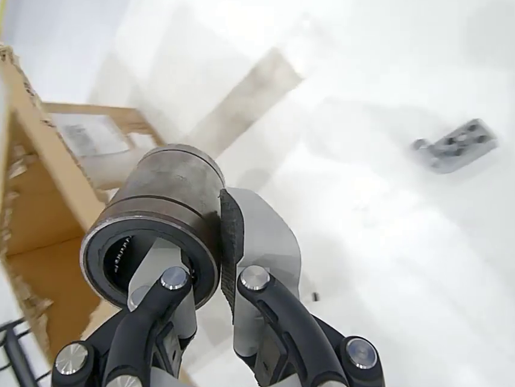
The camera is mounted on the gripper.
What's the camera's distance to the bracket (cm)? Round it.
20 centimetres
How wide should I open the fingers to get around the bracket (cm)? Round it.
3 centimetres
